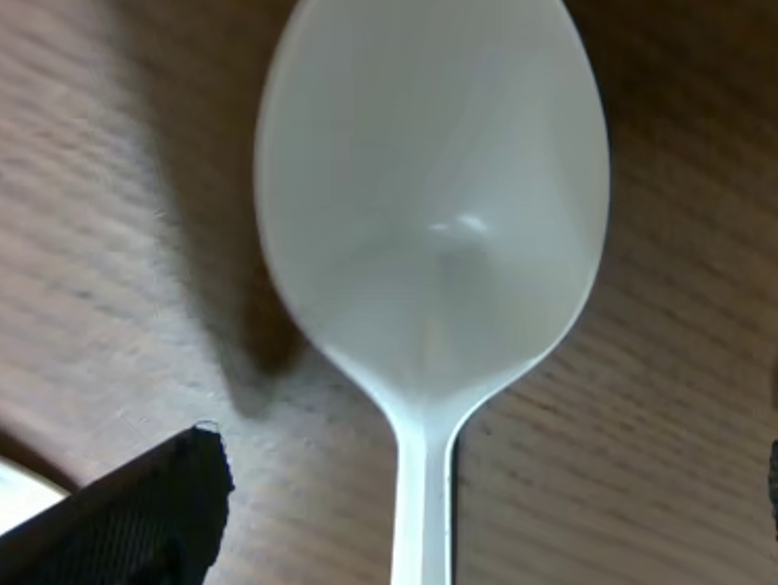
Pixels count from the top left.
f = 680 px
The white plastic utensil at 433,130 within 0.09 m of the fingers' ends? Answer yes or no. yes
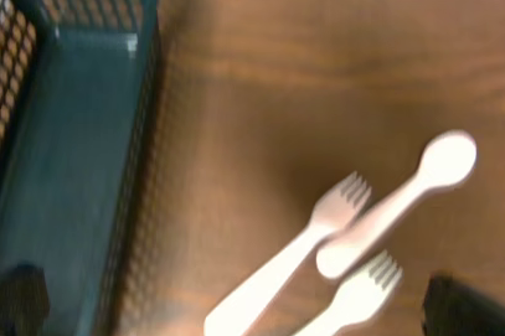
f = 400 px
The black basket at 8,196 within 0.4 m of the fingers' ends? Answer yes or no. yes
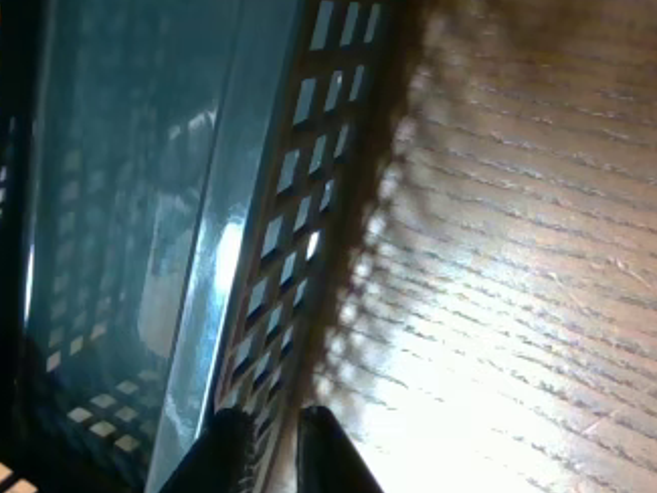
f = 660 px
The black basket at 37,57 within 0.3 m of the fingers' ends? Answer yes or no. yes
